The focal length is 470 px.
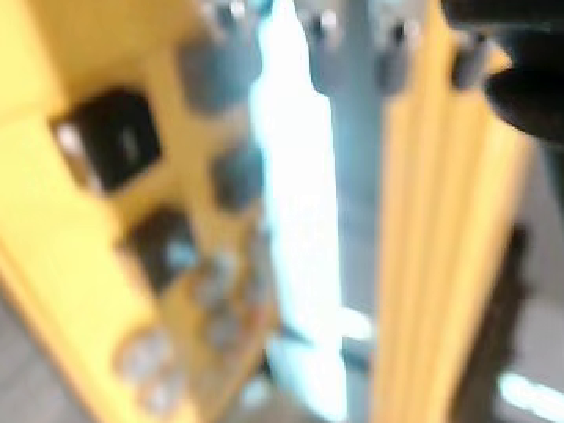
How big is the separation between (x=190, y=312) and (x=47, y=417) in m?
0.373

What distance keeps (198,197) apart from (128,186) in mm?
184

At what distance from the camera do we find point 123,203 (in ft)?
2.364

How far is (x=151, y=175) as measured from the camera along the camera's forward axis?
0.752m

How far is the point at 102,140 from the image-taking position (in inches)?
25.32

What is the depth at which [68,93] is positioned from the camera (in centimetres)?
57.5

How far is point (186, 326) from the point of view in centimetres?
101.0

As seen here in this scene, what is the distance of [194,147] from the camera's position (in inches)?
31.89

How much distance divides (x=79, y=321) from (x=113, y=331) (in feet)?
0.285

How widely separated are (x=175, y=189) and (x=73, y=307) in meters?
0.229

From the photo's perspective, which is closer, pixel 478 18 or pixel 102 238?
pixel 478 18

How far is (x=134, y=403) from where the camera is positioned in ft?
3.122

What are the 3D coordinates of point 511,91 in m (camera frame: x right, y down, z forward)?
(0.035, -0.018, 0.068)

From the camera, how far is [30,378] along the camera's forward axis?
0.993 m

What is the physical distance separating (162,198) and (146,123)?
0.461ft

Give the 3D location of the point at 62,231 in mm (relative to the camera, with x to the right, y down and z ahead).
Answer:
(-277, 25, 647)

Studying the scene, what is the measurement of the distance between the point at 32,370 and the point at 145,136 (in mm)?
566

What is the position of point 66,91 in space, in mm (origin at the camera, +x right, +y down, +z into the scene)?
(-244, -138, 572)

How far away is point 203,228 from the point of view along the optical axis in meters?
0.931
